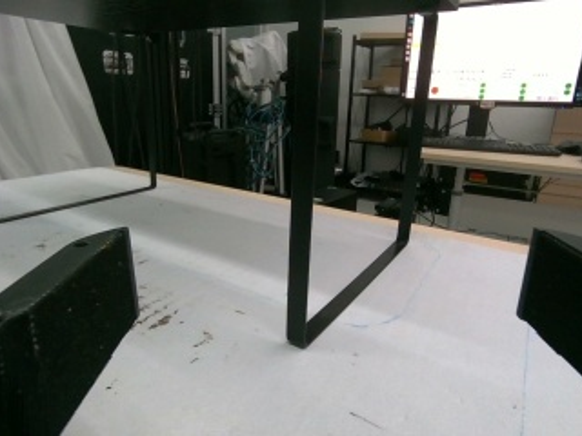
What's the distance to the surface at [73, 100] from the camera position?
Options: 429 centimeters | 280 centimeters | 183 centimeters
183 centimeters
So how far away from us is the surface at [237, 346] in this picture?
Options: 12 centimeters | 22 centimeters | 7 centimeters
22 centimeters
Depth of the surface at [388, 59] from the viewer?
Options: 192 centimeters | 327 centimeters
327 centimeters
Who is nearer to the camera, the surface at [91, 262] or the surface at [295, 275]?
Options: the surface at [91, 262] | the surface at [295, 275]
the surface at [91, 262]
